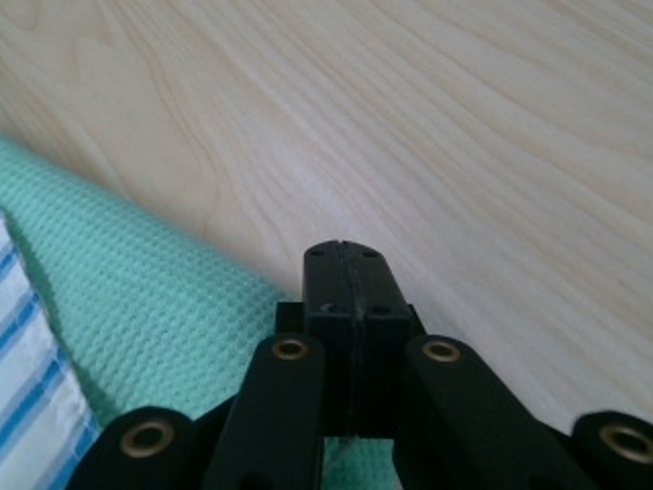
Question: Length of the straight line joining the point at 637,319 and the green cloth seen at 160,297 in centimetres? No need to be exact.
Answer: Around 13 cm.

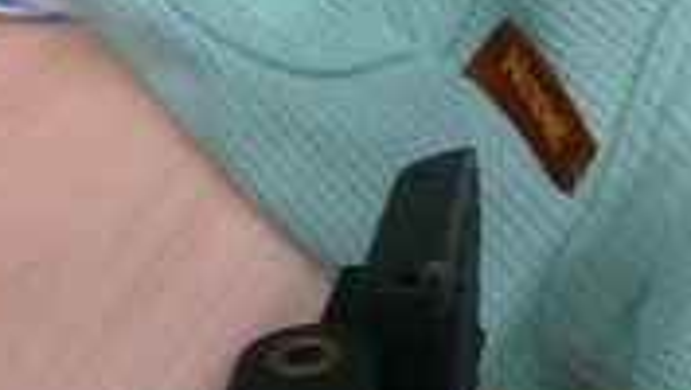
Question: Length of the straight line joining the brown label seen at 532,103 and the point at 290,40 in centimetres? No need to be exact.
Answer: Around 4 cm.

